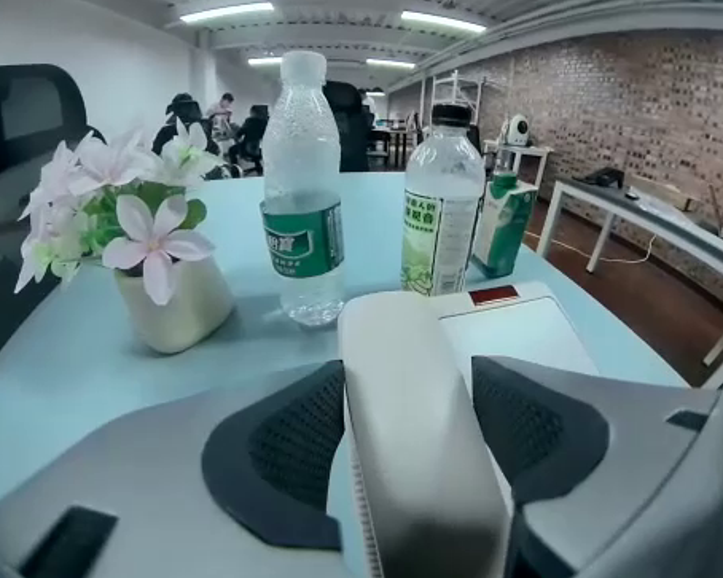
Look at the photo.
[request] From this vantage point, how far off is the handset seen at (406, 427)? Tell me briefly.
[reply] The handset seen at (406, 427) sits about 9.8 cm away.
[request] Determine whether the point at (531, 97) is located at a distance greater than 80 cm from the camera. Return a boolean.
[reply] true
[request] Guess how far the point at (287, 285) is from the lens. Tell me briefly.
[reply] 20.7 cm or so.
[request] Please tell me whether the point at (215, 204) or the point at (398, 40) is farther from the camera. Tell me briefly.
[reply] The point at (398, 40).
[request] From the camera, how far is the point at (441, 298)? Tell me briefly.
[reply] It's roughly 15.2 cm from the lens.
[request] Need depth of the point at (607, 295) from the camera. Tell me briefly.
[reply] The point at (607, 295) sits about 117.3 cm away.
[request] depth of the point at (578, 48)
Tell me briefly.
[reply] About 106.4 cm from the camera.
